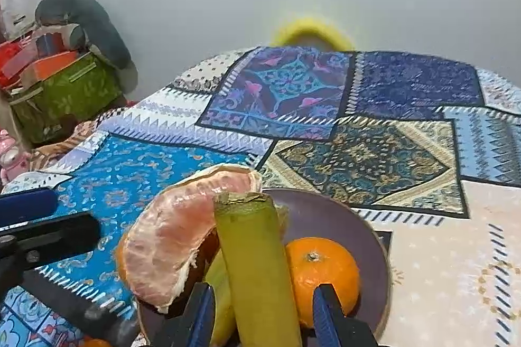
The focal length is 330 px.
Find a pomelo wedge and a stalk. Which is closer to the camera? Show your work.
Pomelo wedge: at (170, 245), depth ≈ 19.2 cm
Stalk: at (263, 288), depth ≈ 17.0 cm
Depths: 17.0 < 19.2
Closer: stalk
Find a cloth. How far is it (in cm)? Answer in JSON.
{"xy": [498, 266], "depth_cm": 21.5}
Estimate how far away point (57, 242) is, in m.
0.117
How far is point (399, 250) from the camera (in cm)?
25.6
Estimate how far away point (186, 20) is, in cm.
122.0
